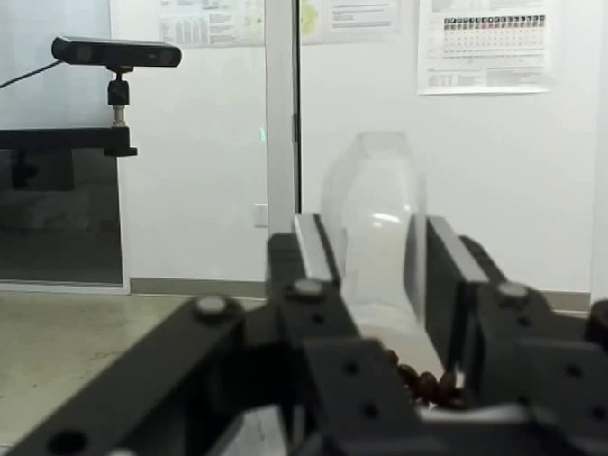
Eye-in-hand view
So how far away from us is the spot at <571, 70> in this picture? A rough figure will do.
295 cm
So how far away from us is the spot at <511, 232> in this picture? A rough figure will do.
313 cm
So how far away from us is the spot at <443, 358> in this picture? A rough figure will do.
15 cm
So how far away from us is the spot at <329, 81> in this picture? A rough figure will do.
311 cm
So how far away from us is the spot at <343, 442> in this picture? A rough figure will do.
9 cm
